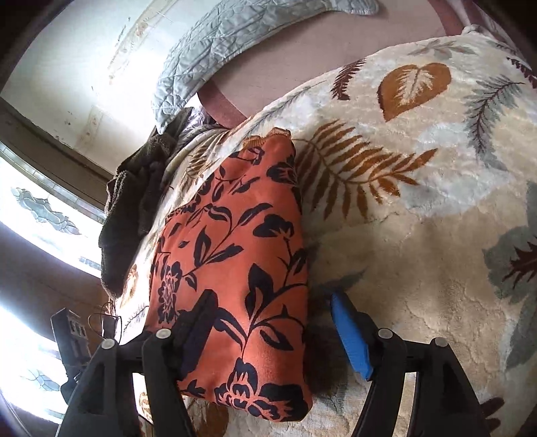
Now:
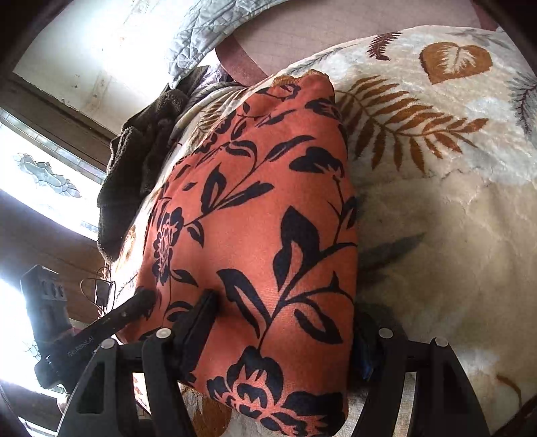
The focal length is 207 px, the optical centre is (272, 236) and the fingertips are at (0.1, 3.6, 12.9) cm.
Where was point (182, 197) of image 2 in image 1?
[178, 253]
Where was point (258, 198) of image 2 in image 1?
[233, 257]
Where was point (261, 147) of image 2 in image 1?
[234, 212]
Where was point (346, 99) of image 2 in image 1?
[308, 149]
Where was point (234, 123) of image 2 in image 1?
[213, 186]
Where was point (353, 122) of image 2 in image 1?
[313, 173]
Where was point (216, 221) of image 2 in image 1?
[205, 273]
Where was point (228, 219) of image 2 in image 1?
[214, 272]
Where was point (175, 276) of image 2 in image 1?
[178, 315]
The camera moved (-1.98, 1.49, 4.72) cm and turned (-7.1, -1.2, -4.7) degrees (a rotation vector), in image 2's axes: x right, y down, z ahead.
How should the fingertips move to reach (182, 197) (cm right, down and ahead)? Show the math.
In image 1: (178, 253)
Lens distortion: too large to triangulate
Depth ≈ 15.5 cm
Right of the camera ≈ -7.4 cm
Down from the camera ≈ -3.2 cm
Offset = (right, down, depth) - fingertips = (-7.4, -3.2, 15.5) - (0.1, 3.6, 12.9) = (-7.5, -6.8, 2.6) cm
If I closed now, would that point be between the fingertips? no
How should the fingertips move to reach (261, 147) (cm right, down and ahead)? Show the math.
In image 1: (234, 212)
Lens distortion: too large to triangulate
Depth ≈ 12.5 cm
Right of the camera ≈ -0.7 cm
Down from the camera ≈ -5.8 cm
Offset = (right, down, depth) - fingertips = (-0.7, -5.8, 12.5) - (0.1, 3.6, 12.9) = (-0.8, -9.4, -0.4) cm
If I closed now, would that point be between the fingertips? no
